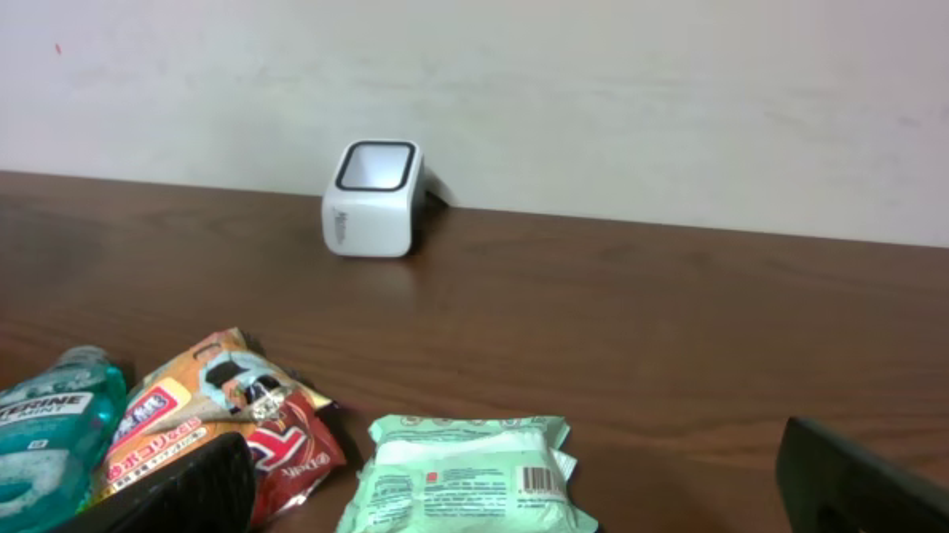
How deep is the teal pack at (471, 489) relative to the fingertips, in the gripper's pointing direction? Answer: 11.6 centimeters
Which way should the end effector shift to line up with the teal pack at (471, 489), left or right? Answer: left
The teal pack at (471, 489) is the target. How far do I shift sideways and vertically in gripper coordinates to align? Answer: left: 1.7 centimeters, then down: 12.4 centimeters
